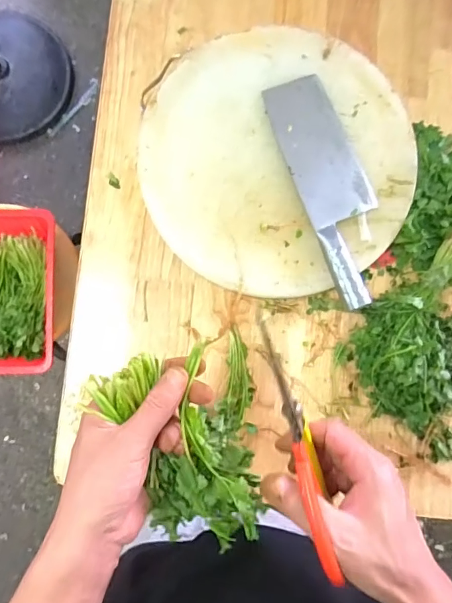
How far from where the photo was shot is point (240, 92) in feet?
1.97

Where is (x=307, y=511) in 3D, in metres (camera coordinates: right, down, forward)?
(0.053, 0.135, 0.290)

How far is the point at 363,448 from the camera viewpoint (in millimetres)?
322

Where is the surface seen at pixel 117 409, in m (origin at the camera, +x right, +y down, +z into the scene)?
(-0.078, 0.078, 0.323)

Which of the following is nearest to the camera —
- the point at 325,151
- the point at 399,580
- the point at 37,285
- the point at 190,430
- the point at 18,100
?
the point at 399,580

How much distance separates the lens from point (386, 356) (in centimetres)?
58.4

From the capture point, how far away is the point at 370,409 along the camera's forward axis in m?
0.61

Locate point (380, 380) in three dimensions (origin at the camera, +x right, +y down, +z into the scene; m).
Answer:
(0.207, 0.107, 0.607)

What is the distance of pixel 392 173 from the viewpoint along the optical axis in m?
0.60

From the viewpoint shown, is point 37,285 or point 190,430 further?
point 37,285

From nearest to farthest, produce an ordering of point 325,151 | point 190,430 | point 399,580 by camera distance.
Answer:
point 399,580 < point 190,430 < point 325,151

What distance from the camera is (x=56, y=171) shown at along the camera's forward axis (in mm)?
1382

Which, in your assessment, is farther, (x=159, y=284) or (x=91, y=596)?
(x=159, y=284)

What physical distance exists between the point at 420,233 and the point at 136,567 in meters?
0.53

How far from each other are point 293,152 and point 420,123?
199mm

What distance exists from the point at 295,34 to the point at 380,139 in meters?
0.18

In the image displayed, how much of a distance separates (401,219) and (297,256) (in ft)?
0.49

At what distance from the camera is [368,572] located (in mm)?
288

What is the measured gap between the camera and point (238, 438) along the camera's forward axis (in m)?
0.59

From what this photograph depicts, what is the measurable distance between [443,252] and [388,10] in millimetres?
370

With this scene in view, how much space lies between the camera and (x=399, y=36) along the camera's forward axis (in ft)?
2.17

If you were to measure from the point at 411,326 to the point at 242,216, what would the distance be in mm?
261

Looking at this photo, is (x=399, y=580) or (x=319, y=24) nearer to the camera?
(x=399, y=580)
